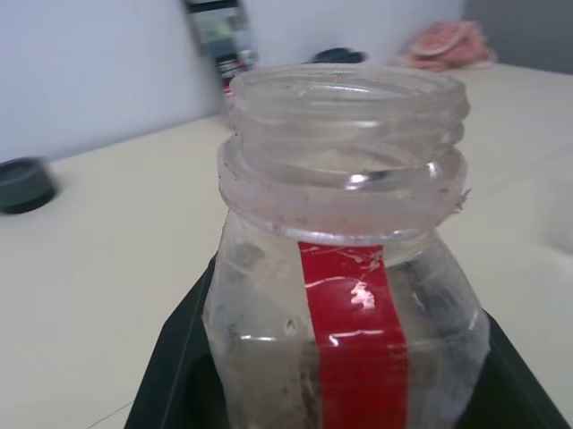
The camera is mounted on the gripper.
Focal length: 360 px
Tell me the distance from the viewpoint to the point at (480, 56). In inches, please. 27.1 inches.
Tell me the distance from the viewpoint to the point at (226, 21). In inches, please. 20.2 inches.
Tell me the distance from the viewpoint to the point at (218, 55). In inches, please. 19.9 inches.
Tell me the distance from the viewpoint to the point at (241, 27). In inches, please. 20.6 inches.
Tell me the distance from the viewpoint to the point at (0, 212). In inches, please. 14.8 inches.
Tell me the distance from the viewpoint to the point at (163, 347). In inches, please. 2.6 inches.
